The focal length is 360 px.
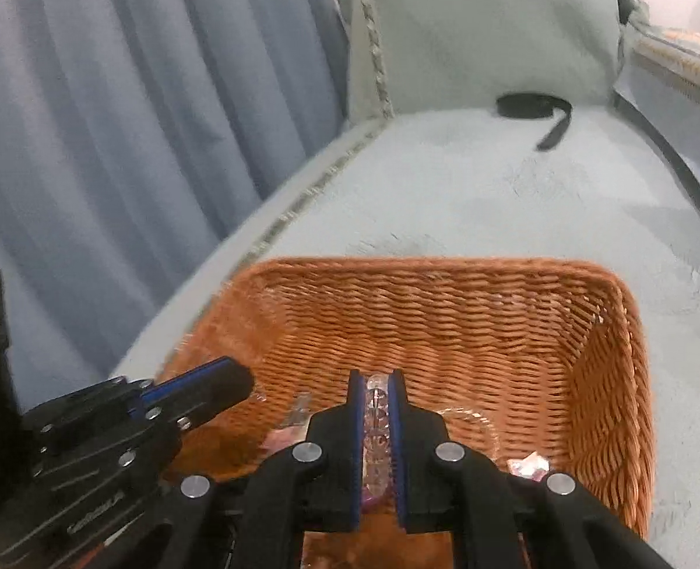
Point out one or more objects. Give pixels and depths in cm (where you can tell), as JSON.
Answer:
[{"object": "bedspread", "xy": [583, 220], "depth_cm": 33.1}, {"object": "clear bead bracelet", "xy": [376, 429]}, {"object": "wicker basket", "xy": [619, 325], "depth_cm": 14.9}]

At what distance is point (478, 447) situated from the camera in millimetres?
172

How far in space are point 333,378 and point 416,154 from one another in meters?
0.486

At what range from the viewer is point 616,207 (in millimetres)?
333

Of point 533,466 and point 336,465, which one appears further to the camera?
point 533,466

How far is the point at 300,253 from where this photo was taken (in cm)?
43.6

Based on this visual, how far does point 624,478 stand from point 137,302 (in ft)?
2.001

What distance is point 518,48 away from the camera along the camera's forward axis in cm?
69.4

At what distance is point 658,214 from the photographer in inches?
12.04

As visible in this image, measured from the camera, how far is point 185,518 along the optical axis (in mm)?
55

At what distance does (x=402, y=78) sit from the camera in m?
0.867

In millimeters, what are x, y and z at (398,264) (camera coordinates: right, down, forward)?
(34, -14, 246)

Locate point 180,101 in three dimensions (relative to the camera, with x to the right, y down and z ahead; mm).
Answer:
(-323, -343, 560)

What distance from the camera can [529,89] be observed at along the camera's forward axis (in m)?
0.733

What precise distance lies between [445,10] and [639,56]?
511 millimetres

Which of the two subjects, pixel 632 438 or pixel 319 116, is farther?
pixel 319 116

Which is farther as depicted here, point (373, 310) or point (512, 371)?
point (373, 310)

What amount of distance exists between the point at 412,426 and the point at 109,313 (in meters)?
0.550
